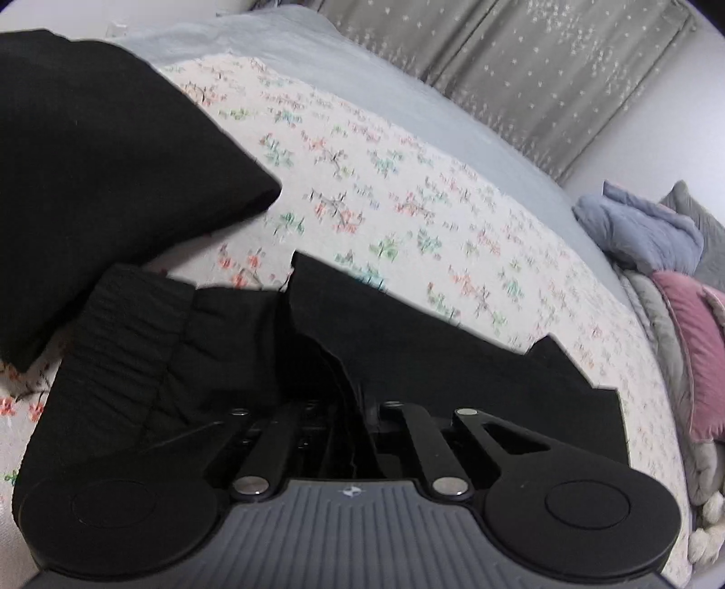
### What's the z-distance of the point at (501,183) from the camera in cm? Leave out the unit.
59.2

### Between the point at (430,132) and the point at (91,202), what's closest to the camera?
point at (91,202)

### Figure out whether the point at (512,93) or the point at (533,454) is nearer the camera.
point at (533,454)

### Which is further off, the point at (295,195) or the point at (508,137)?
point at (508,137)

### How far is the point at (501,183) from the point at (533,454) in cm? Leave out the unit.
65.0

